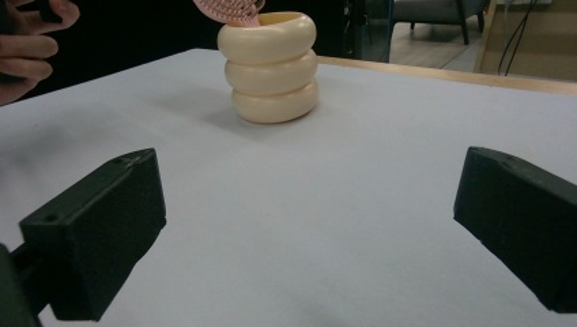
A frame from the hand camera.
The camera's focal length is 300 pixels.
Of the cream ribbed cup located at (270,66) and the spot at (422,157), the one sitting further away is the cream ribbed cup located at (270,66).
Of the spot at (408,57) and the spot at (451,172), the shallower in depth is the spot at (451,172).
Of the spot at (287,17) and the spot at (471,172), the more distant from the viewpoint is the spot at (287,17).
